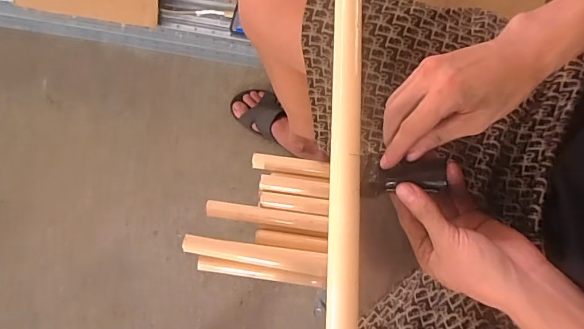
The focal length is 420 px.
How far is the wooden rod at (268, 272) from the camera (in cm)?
67.4
